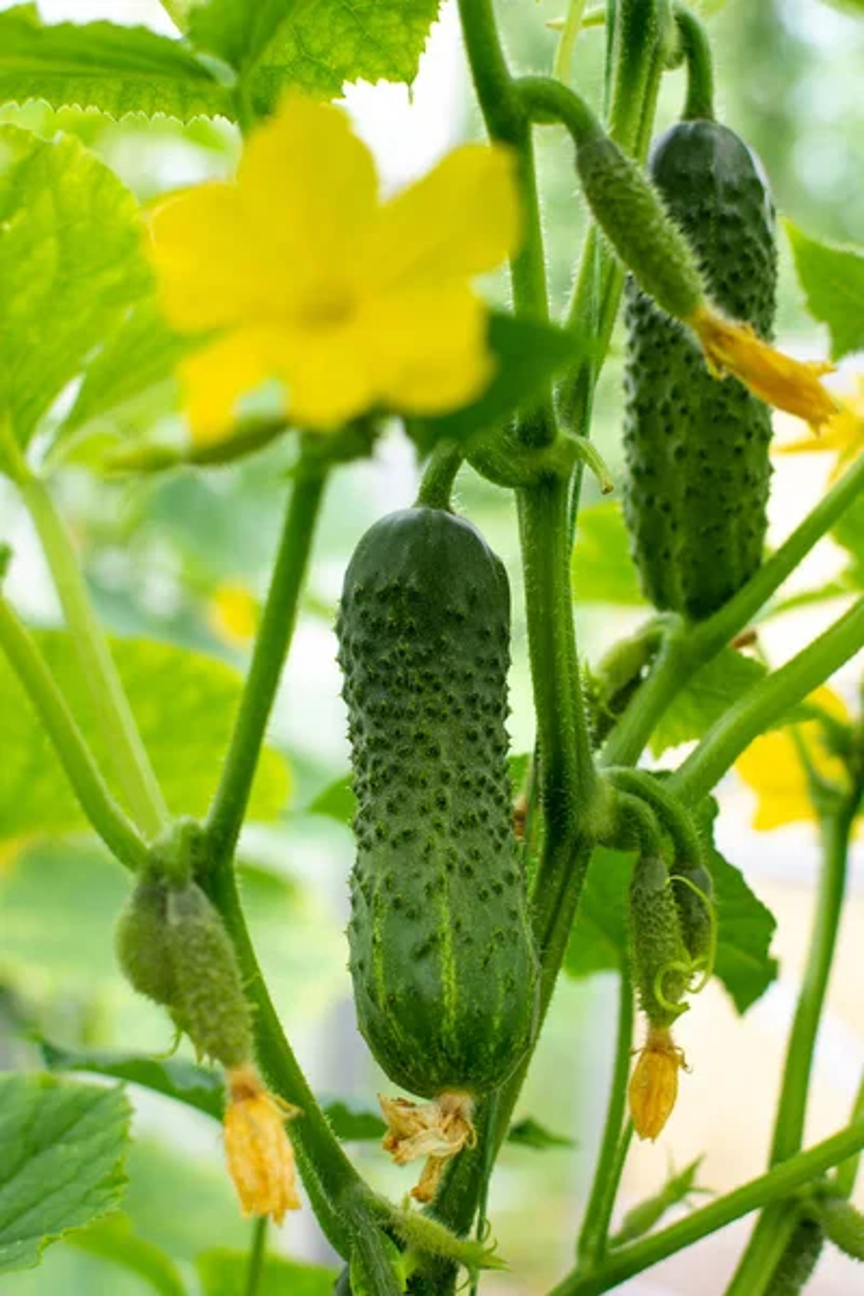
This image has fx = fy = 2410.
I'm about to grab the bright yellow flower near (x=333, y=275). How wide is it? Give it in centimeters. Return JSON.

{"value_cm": 4.9}

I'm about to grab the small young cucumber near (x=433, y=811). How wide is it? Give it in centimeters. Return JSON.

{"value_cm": 2.9}

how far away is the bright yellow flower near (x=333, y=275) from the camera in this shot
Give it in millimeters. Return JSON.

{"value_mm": 338}

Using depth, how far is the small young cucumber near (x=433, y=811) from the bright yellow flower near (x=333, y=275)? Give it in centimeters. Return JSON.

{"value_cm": 14.3}

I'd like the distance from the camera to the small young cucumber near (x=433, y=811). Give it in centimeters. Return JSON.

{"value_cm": 45.4}

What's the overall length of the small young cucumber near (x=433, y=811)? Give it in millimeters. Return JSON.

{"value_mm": 110}

